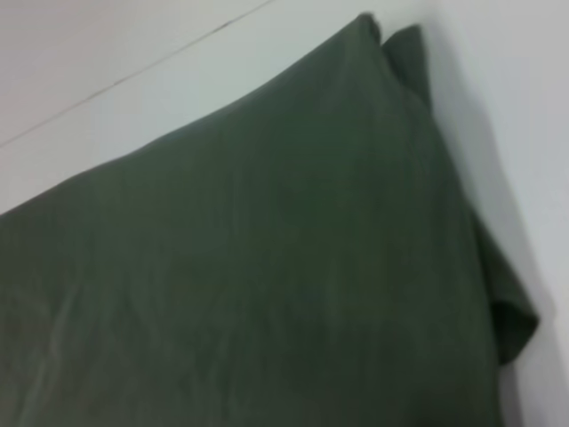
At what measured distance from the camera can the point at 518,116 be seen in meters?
0.238

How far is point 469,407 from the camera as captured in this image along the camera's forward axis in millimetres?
206

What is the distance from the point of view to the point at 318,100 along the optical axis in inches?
11.99

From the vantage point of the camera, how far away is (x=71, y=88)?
1.614ft

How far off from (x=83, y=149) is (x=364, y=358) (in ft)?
1.015

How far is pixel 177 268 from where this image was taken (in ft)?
1.050

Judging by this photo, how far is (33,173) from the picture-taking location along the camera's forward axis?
0.475 metres

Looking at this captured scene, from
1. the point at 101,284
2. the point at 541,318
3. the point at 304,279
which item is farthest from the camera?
the point at 101,284

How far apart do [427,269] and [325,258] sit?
5.1cm

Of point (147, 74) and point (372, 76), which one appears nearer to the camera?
point (372, 76)

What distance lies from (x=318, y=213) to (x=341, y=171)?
0.97 inches

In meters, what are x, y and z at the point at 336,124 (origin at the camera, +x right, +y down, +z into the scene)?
(0.025, -0.049, 0.290)

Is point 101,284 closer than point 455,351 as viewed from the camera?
No

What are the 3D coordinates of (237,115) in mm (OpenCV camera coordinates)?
(-33, -63, 340)

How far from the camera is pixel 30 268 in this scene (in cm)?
41.5

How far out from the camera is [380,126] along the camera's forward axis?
27.3 cm

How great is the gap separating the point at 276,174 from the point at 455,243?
0.110 metres

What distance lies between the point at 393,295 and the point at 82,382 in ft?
0.678

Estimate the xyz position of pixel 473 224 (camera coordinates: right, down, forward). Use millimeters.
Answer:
(79, 4, 232)

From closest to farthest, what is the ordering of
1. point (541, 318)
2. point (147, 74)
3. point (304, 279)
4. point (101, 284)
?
1. point (541, 318)
2. point (304, 279)
3. point (101, 284)
4. point (147, 74)

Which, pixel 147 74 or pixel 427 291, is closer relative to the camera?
pixel 427 291

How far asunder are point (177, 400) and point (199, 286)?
6.1cm

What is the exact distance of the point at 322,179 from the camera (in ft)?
0.924
